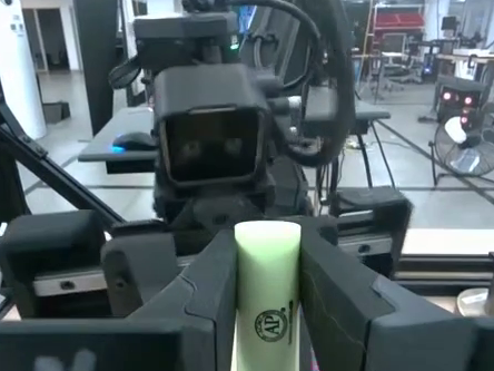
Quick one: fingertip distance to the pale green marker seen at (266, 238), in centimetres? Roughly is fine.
Estimated at 2cm.

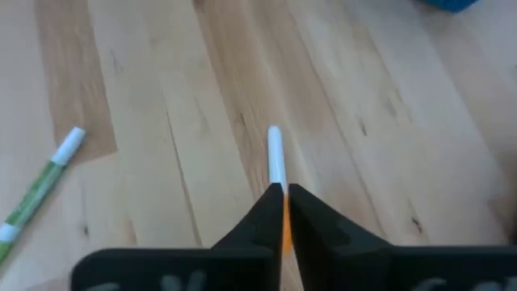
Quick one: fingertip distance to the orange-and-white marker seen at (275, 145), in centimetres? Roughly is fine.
Estimated at 8cm.

